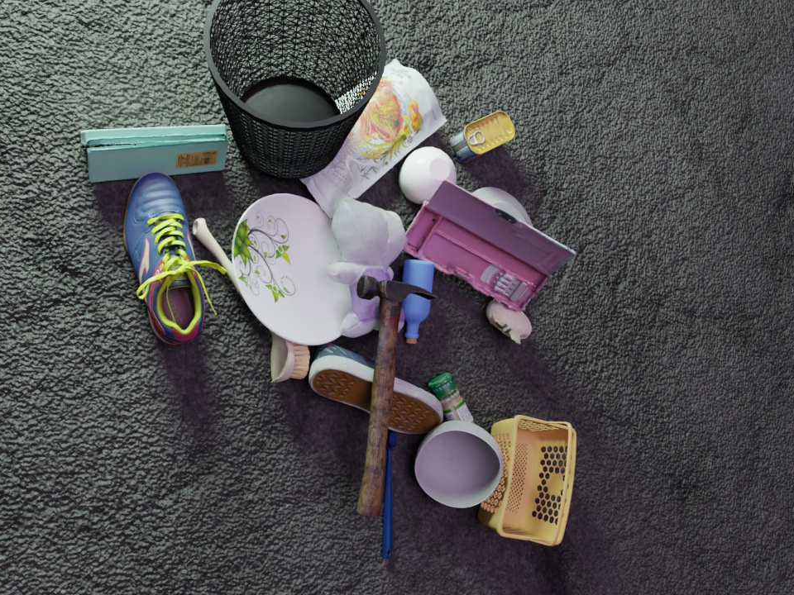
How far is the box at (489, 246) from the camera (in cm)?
118.0
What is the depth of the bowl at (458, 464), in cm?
116.9
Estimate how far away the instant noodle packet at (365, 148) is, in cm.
119.0
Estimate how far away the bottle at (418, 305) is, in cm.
119.3
